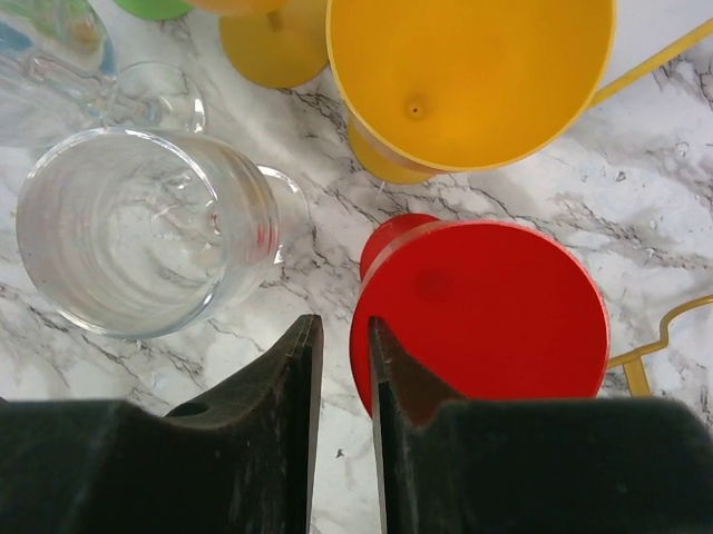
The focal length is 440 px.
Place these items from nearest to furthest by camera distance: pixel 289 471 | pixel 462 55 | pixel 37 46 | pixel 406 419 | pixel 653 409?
pixel 653 409, pixel 406 419, pixel 289 471, pixel 37 46, pixel 462 55

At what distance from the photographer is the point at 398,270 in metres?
0.136

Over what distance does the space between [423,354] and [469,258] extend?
0.036 metres

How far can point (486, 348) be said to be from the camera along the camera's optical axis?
0.151 meters

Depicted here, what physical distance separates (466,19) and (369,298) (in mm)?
125

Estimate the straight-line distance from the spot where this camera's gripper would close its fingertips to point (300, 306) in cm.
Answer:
15.9

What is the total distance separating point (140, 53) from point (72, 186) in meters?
0.199

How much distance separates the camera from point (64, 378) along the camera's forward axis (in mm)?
308

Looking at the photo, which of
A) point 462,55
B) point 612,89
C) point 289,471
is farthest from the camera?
point 612,89

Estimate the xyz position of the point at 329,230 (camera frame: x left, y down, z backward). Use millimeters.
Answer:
(21, -27, -296)

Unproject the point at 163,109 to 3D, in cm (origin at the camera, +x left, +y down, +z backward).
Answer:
(12.8, -10.5, -28.2)

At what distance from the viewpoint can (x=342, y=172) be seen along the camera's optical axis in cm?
29.1

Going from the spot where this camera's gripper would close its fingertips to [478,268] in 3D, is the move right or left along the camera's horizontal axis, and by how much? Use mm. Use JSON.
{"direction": "right", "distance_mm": 45}

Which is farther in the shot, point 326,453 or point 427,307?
point 326,453

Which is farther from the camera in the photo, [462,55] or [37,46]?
[462,55]

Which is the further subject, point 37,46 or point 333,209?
point 333,209

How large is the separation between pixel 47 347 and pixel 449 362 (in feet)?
0.970

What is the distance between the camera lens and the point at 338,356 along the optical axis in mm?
309

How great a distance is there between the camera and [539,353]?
0.147m

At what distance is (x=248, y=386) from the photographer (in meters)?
0.086

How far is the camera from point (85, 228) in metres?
0.136

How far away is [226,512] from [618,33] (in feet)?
1.131

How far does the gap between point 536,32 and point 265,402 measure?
15.2 centimetres

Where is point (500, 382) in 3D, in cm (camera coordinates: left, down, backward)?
(-4.9, 3.9, -15.1)

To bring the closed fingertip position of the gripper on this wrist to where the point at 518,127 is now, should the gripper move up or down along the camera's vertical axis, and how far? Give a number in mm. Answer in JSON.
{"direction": "up", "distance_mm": 69}

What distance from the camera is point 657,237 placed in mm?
302

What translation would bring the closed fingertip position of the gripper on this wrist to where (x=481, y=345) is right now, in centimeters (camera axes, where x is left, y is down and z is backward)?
(-4.8, 0.7, -0.2)
